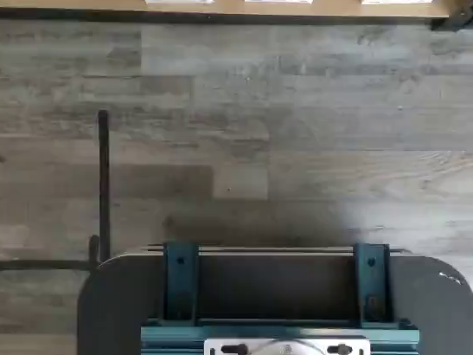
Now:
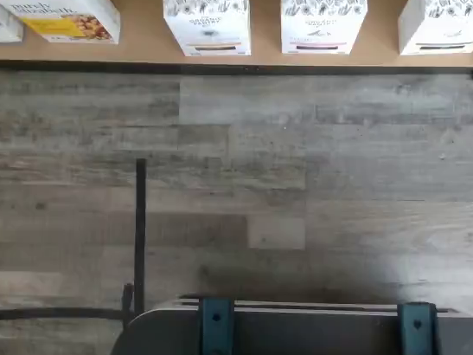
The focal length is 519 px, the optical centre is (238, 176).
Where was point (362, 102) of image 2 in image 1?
[325, 53]
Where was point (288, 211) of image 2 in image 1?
[252, 162]
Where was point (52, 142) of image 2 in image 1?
[10, 93]
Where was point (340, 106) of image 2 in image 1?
[303, 57]
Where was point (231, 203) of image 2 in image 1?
[195, 155]
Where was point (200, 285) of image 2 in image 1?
[167, 235]
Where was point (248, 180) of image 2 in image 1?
[212, 131]
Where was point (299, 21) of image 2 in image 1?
out of view
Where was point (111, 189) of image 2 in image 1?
[73, 141]
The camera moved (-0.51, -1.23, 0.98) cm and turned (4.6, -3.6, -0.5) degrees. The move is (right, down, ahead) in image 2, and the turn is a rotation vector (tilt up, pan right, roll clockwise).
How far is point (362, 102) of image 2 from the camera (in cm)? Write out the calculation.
Same point in image 1: (325, 53)
Lens distortion: small
Without the rotation = (325, 53) rotated by (-4.6, 3.6, 0.5) degrees = (358, 96)
Disparity in y = 96 - 102 = -6 px, too small to triangulate
Depth ≈ 98.1 cm
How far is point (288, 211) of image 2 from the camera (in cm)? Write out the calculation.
Same point in image 1: (252, 162)
Lens distortion: small
Without the rotation = (252, 162) rotated by (-4.6, 3.6, 0.5) degrees = (285, 204)
Disparity in y = 204 - 211 = -7 px, too small to triangulate
Depth ≈ 97.1 cm
